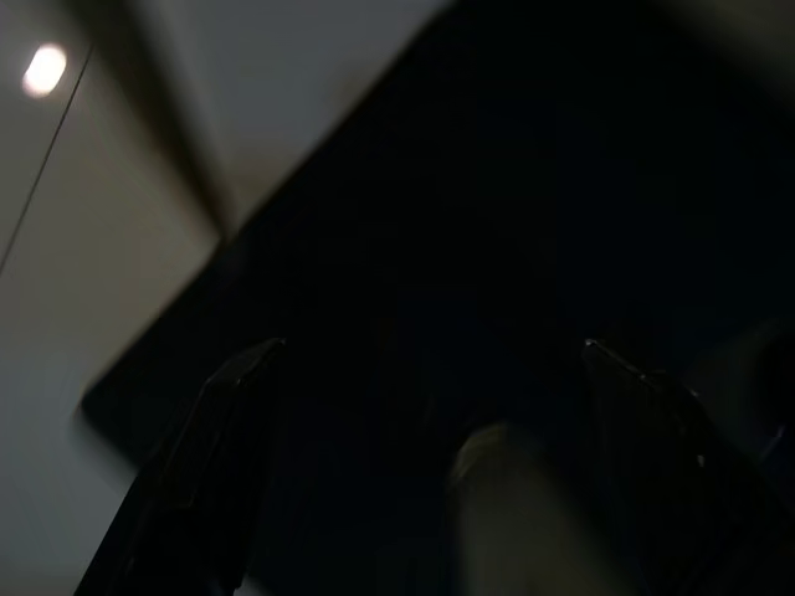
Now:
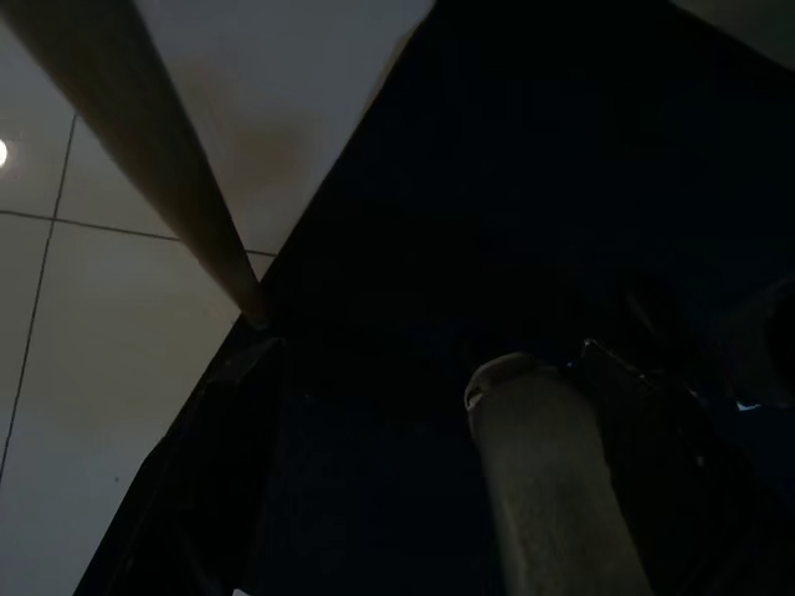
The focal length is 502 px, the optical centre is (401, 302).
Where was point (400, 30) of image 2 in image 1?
out of view
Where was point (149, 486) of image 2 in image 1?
on the gripper
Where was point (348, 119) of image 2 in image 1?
[387, 38]
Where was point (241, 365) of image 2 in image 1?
on the gripper
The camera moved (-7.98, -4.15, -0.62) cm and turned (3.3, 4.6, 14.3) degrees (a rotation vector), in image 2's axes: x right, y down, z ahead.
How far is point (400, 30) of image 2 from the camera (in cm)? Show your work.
Same point in image 1: out of view, so can't triangulate
Depth by eye ≈ 67.8 cm
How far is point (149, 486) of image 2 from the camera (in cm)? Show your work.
Same point in image 1: it moves with the camera, so can't triangulate
Depth by eye ≈ 6.8 cm
